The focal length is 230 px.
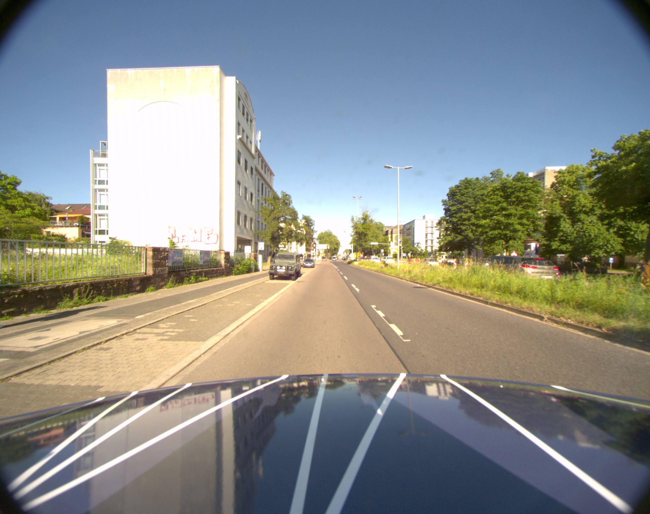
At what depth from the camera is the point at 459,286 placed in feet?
30.5

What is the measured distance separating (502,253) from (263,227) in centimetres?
4392

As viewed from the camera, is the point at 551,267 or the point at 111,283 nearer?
the point at 111,283

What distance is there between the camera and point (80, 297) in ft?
21.9

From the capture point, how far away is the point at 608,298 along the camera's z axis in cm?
458

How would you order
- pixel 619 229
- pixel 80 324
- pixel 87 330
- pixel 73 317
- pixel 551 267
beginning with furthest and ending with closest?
pixel 619 229
pixel 551 267
pixel 73 317
pixel 80 324
pixel 87 330

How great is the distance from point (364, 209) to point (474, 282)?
3577 cm

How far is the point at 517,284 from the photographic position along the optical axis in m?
7.19

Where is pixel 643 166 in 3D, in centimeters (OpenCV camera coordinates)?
(2000, -585, 1440)

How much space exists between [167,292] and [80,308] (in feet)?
11.7

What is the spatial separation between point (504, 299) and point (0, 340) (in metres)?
11.8

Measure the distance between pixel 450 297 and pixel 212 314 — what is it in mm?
8663

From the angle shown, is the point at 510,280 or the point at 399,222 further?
the point at 399,222

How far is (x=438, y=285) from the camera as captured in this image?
10.7m

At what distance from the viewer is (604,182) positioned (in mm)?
16616

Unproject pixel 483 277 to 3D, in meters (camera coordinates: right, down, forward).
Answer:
(6.84, 0.76, 9.92)

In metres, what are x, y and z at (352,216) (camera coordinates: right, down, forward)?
(5.22, -8.45, 45.21)

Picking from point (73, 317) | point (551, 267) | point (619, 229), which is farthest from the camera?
point (619, 229)

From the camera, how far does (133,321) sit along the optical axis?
18.6 ft

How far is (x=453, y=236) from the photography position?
41869 mm

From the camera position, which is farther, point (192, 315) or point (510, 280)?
point (510, 280)

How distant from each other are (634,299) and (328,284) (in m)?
11.3

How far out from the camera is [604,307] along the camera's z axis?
182 inches
